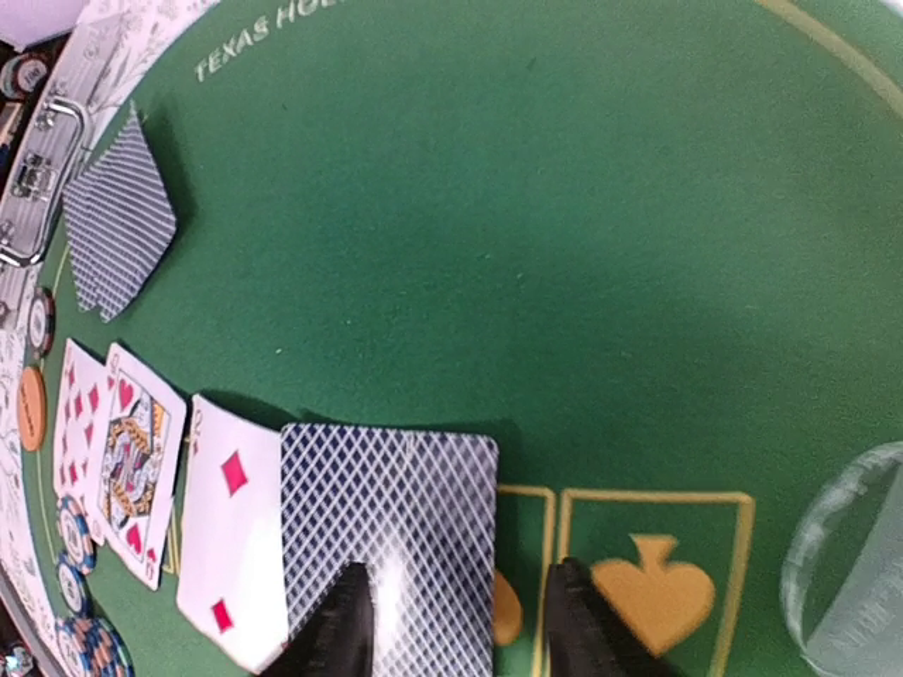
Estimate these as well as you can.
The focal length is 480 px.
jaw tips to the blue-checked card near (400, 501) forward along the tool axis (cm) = 2.0
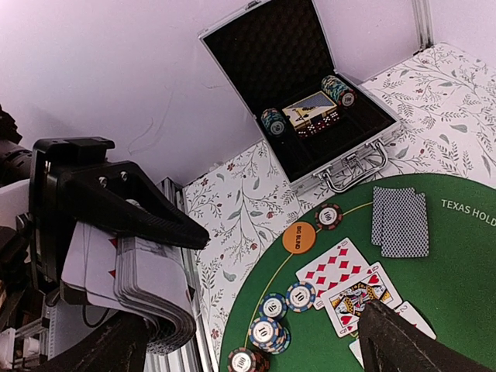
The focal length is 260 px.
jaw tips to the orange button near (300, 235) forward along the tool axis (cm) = 23.5
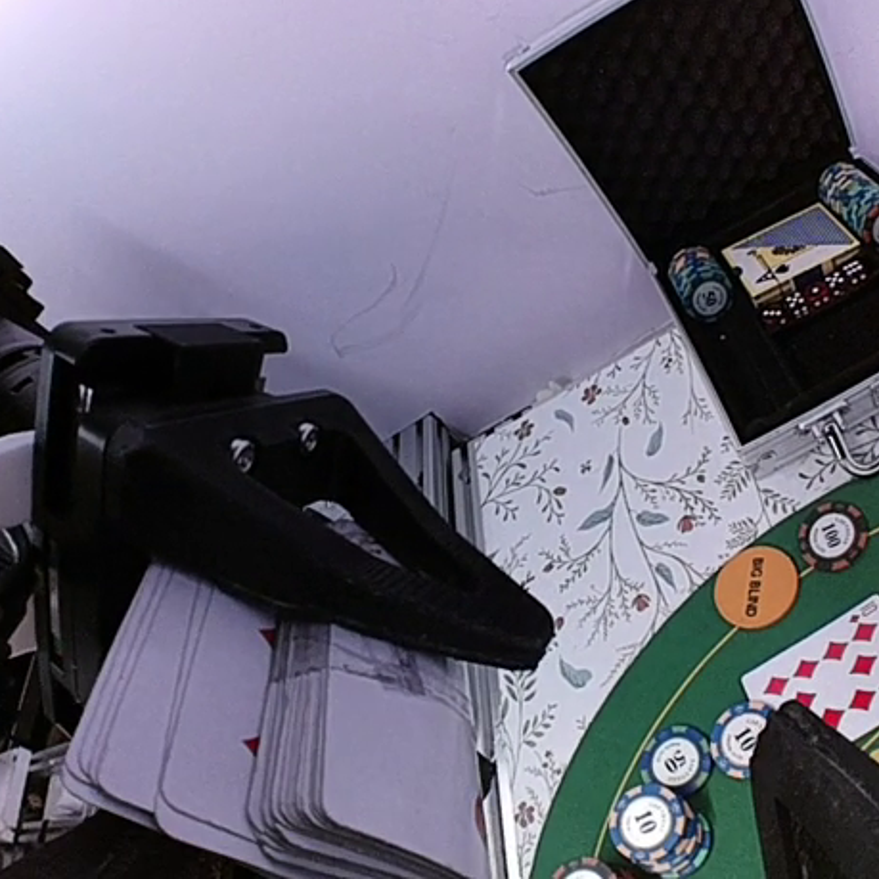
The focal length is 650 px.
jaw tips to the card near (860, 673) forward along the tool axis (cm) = 12.7
